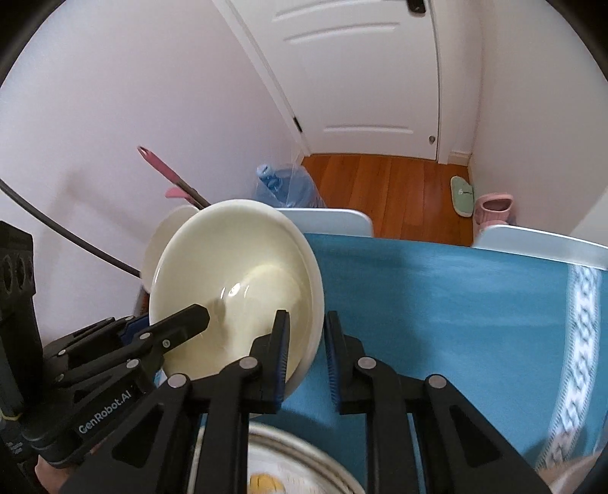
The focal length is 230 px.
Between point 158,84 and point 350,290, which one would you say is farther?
point 158,84

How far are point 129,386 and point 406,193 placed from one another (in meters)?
1.05

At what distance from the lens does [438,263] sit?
158 mm

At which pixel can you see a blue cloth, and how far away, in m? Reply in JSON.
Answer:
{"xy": [437, 297], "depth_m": 0.152}

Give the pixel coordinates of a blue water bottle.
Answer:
(282,183)

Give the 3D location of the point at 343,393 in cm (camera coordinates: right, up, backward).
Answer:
(1.2, -4.0, -6.3)

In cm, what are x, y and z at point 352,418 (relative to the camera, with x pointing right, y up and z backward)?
(3.6, -11.6, -14.2)

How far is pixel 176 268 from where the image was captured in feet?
0.41

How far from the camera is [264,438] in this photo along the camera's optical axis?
0.13 meters

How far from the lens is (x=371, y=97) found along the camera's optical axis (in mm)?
754

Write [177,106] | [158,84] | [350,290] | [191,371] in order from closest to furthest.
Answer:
[191,371] < [350,290] < [158,84] < [177,106]

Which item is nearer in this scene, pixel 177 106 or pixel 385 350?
pixel 385 350

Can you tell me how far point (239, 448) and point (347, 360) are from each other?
48 millimetres

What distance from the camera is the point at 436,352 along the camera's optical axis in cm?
13.9

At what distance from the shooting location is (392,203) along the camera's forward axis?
0.92m

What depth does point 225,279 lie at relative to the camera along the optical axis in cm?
14.3

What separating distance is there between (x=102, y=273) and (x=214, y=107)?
2.063 ft

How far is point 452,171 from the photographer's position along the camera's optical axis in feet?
2.87

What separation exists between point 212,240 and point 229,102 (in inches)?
32.35

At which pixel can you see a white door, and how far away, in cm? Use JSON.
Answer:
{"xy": [361, 76], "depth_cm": 67.2}
